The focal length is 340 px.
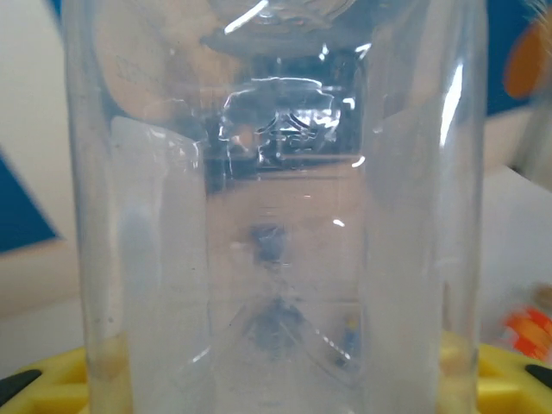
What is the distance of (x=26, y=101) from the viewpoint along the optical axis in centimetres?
39.7

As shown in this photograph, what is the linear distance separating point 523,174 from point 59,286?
97.2 cm

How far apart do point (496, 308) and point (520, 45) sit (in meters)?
0.458

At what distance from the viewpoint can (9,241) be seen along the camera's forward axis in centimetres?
48.9

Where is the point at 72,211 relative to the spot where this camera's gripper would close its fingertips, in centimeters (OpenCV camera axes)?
(-30.3, -2.7, 40.2)

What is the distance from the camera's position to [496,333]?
1.524ft

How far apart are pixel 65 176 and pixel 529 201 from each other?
81.4 cm

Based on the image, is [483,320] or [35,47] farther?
[483,320]

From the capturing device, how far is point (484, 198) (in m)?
0.680

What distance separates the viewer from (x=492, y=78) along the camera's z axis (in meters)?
0.615

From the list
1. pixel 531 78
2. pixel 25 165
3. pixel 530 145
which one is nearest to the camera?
pixel 25 165

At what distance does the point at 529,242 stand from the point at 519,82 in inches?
12.16

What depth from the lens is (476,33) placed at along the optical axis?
21.50 inches

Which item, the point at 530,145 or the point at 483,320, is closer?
the point at 483,320

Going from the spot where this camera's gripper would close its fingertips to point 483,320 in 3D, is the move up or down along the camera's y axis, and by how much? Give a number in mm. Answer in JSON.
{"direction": "down", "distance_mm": 128}

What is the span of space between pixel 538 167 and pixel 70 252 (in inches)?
37.36

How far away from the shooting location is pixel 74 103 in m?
0.423

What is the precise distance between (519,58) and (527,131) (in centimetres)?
18.9

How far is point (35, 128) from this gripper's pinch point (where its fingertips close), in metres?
0.461

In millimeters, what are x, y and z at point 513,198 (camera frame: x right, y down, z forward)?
(474, -15, 672)

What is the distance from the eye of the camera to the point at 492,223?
62.5cm

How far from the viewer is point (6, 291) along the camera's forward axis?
1.758 feet

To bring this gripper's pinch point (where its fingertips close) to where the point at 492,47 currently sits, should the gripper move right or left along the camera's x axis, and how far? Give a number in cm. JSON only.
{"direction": "right", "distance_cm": 36.8}

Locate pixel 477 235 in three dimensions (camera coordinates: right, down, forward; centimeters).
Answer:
(36.6, 5.4, 61.3)

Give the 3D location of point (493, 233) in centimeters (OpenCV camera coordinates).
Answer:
(39.2, 4.8, 60.6)

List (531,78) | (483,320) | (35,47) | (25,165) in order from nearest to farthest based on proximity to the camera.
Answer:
1. (35,47)
2. (25,165)
3. (483,320)
4. (531,78)

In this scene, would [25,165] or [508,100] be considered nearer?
[25,165]
